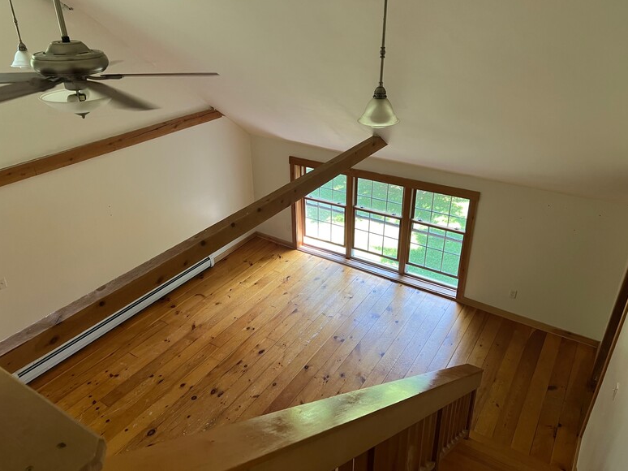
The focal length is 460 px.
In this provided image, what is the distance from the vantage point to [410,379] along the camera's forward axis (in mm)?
2071

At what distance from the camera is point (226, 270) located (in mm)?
7342

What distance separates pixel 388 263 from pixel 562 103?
165 inches

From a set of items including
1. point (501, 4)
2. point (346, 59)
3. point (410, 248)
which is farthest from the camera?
point (410, 248)

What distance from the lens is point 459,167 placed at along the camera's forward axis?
18.1ft

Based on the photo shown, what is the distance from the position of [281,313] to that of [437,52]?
4.12 m

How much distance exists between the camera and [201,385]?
5.22 metres

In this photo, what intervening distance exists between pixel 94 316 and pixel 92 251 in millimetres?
3172

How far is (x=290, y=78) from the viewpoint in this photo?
4.46m

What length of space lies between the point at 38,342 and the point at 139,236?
376cm

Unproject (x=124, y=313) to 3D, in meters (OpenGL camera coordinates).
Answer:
(-2.47, -1.01, -6.03)

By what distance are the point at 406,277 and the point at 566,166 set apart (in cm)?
308

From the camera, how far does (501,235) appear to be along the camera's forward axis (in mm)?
5902

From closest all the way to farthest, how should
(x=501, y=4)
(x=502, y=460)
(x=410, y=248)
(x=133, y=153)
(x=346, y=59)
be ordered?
(x=501, y=4) → (x=502, y=460) → (x=346, y=59) → (x=133, y=153) → (x=410, y=248)

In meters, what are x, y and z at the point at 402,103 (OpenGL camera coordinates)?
(0.79, 1.19, -4.16)

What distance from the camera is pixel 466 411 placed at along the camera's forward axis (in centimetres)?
352

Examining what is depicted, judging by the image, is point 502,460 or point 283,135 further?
point 283,135

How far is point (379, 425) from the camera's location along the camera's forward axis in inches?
61.9

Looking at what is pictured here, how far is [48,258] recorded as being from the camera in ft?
16.9

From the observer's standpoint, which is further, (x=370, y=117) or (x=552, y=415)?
(x=552, y=415)

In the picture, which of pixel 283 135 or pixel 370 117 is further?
pixel 283 135

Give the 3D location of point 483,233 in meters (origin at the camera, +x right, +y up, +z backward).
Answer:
(2.22, 0.03, -6.03)

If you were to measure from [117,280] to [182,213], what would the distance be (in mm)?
3898
